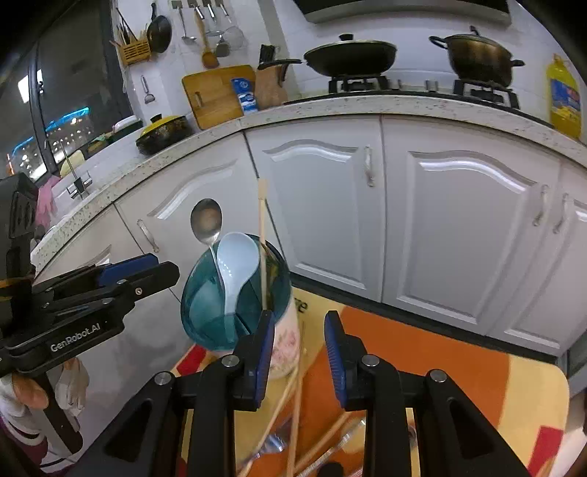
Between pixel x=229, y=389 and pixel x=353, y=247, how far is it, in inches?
about 27.5 in
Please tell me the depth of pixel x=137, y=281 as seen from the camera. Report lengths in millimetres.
about 122 mm
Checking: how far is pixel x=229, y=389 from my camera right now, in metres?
about 0.066 m
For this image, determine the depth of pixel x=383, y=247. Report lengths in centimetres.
about 65.0 cm
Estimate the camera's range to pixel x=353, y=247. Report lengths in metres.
about 0.724 m
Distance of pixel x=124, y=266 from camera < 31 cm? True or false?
true
